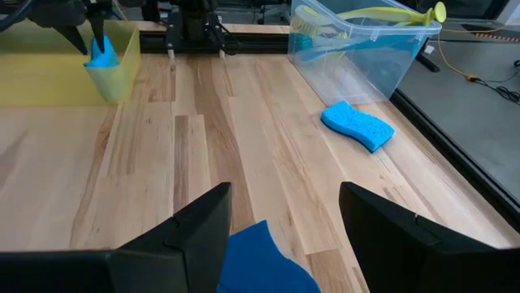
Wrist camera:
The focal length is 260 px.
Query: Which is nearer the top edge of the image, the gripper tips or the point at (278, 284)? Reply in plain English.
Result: The gripper tips are nearer the top of the image than the point at (278, 284).
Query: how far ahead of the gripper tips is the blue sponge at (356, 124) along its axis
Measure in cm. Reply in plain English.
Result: The approach depth from the fingertips to the blue sponge at (356, 124) is about 31.1 centimeters.
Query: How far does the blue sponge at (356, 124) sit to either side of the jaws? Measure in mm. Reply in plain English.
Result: Lining my fingers up with the blue sponge at (356, 124) takes a sideways move of 135 millimeters right.
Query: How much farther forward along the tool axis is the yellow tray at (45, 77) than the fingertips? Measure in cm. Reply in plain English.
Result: Looking down the gripper's axis, the fingertips are behind the yellow tray at (45, 77) by 28.5 centimeters.
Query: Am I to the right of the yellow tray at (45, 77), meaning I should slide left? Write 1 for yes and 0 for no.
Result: 1
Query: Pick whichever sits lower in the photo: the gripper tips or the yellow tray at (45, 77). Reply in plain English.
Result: The gripper tips are lower in the photo.
